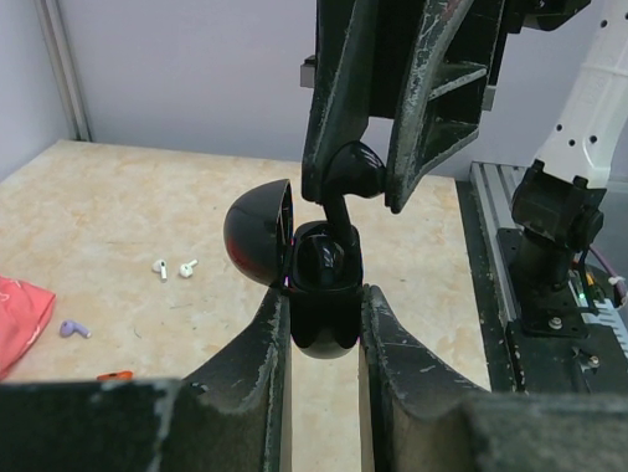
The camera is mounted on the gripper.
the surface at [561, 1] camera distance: 26 cm
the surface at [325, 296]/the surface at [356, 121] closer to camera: the surface at [325, 296]
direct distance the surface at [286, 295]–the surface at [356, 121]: 6 cm
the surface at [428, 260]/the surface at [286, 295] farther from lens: the surface at [428, 260]
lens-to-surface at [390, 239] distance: 66 cm
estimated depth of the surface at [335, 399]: 45 cm
